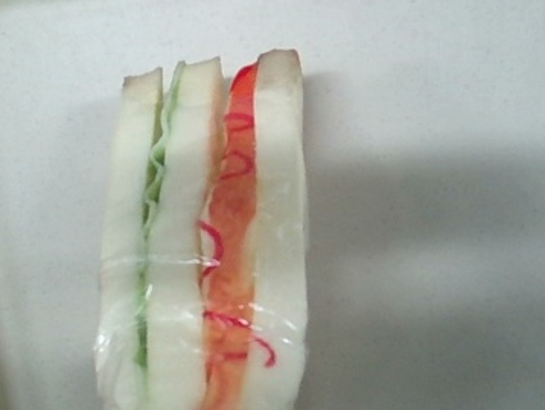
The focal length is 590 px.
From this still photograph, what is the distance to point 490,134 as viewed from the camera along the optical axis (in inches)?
7.83

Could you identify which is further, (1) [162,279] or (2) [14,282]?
(2) [14,282]

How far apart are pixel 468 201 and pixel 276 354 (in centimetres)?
10.8

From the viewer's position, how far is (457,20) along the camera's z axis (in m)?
0.193

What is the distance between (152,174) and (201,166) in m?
0.013

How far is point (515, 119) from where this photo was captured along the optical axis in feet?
0.649

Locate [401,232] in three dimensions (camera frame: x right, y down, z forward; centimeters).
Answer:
(4.4, 1.0, 20.6)

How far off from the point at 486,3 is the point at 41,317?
7.45 inches

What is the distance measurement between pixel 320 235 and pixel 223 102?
68 mm

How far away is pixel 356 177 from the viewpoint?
20.3cm

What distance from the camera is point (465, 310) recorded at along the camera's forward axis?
0.209m

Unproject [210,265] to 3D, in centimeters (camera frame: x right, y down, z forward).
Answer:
(-1.4, 1.4, 13.2)

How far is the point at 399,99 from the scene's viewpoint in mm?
198

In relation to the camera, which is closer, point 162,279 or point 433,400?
point 162,279

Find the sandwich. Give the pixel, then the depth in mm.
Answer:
[204, 304], 128 mm

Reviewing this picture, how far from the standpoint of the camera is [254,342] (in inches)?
4.90

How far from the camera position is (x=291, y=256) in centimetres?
13.4

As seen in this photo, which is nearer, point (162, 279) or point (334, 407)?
point (162, 279)
